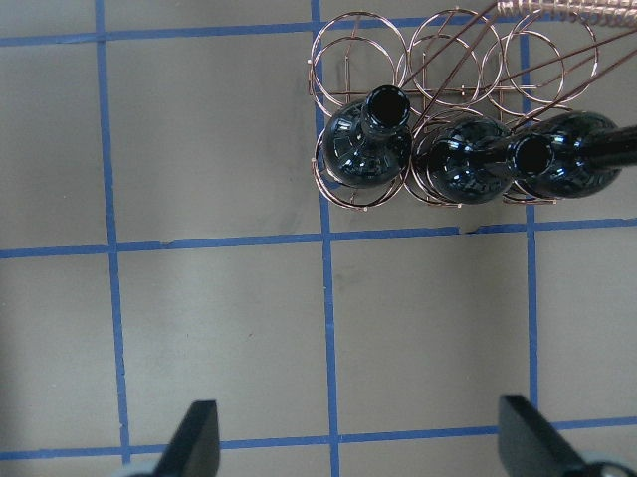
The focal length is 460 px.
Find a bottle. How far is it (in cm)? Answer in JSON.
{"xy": [368, 136], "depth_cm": 30.5}
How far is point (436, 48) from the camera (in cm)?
52.2
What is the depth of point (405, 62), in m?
0.519
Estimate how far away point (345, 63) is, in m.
0.518
